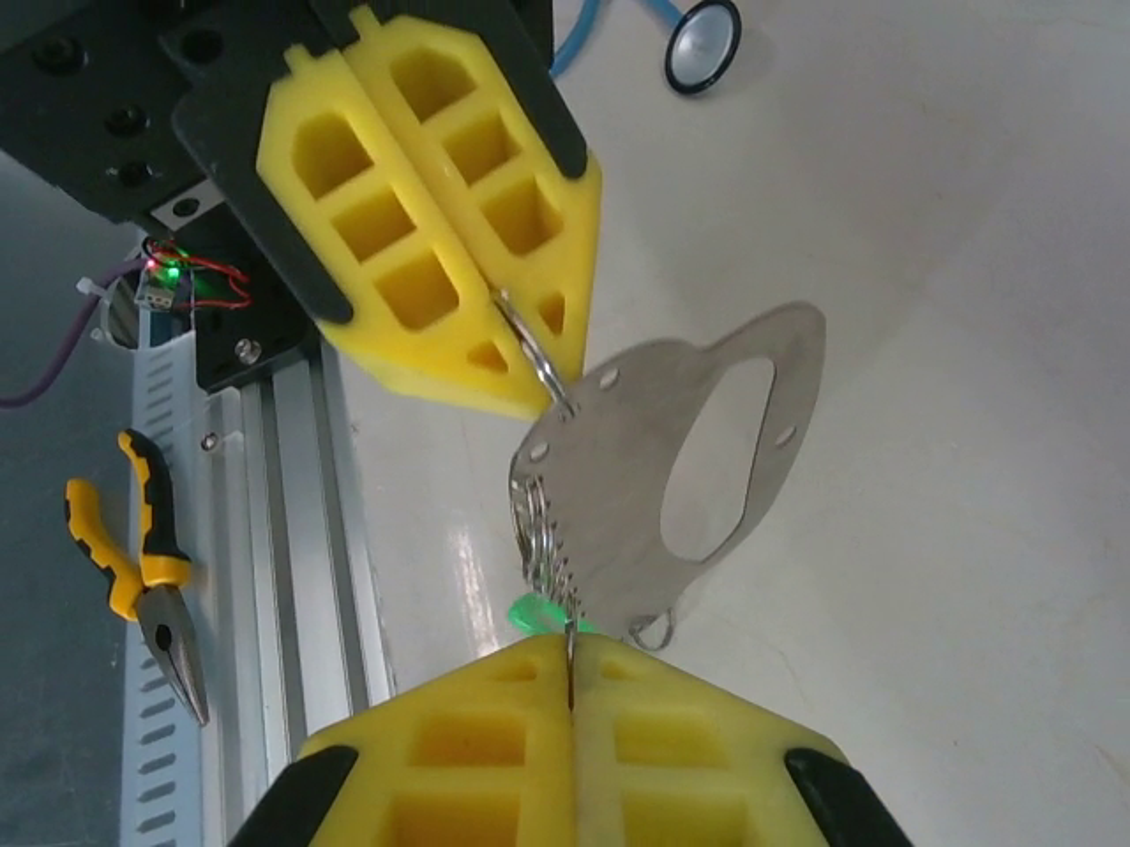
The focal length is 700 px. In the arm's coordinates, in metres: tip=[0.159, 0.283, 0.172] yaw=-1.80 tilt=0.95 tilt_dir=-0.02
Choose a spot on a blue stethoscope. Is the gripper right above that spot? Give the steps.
Blue stethoscope: at (703, 43)
Spot straight below the gripper: (700, 724)
Error right in the picture ≈ 0.028 m
Error up in the picture ≈ 0.311 m
Picture right, in the arm's axes = (cos(yaw), sin(yaw)) = (cos(-1.80), sin(-1.80)) = (-0.227, -0.974)
Picture up, in the arm's axes = (-sin(yaw), cos(yaw)) = (0.974, -0.227)
Move = error right × picture right + error up × picture up = 0.028 × (-0.227, -0.974) + 0.311 × (0.974, -0.227) = (0.297, -0.098) m
Target = tip + move = (0.159, 0.283) + (0.297, -0.098) = (0.456, 0.185) m
Distance to move = √(0.297² + (-0.098)²) = 0.313 m
Lined up (within 0.02 m)? 0.313 ≥ 0.02, so no
